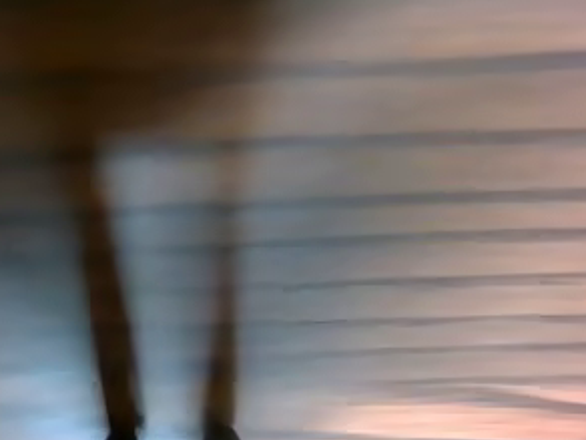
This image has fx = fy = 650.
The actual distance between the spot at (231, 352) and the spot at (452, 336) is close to 28 millimetres.
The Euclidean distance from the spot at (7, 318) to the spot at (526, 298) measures 61 millimetres.
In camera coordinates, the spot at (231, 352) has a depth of 81 millimetres.
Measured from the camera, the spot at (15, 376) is 77 millimetres away.
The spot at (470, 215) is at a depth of 72 millimetres.
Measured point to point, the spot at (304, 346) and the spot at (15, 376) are 37 millimetres apart.
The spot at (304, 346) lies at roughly 83 millimetres from the camera.
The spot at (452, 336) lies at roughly 87 millimetres from the camera.
